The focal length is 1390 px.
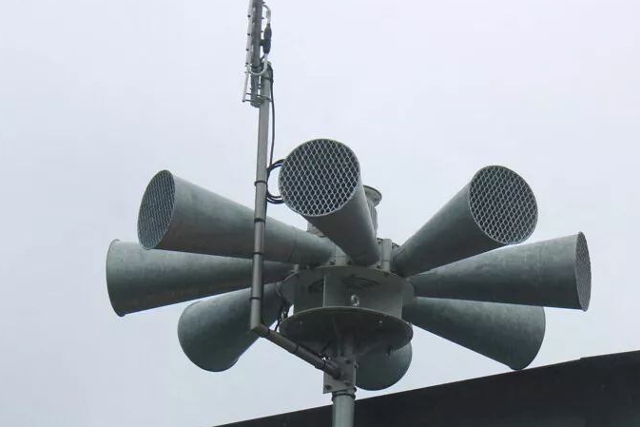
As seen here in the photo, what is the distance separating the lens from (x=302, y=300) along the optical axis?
7.73 metres

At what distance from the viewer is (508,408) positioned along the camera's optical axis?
300 inches

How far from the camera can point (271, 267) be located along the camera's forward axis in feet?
25.6

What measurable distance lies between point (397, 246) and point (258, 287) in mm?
874

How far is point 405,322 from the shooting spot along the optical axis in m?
7.70

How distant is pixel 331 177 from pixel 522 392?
168 cm

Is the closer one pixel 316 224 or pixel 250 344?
pixel 316 224

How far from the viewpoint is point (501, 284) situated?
7567 mm

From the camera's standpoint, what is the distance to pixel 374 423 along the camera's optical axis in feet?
26.7

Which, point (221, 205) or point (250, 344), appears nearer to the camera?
point (221, 205)

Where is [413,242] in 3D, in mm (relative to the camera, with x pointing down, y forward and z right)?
(160, 7519, 502)

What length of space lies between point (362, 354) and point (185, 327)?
139cm

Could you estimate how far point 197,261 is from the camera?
791 centimetres

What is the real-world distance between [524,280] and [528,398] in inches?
25.9

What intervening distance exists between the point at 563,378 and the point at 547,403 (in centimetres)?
16

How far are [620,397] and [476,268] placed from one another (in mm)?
1052

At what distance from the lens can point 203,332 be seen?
28.0ft

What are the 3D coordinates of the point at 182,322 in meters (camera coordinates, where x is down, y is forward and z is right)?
(0.69, 8.76, -0.88)

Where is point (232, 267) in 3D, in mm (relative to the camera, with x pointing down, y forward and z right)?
(307, 7844, -496)

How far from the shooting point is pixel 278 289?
797 cm
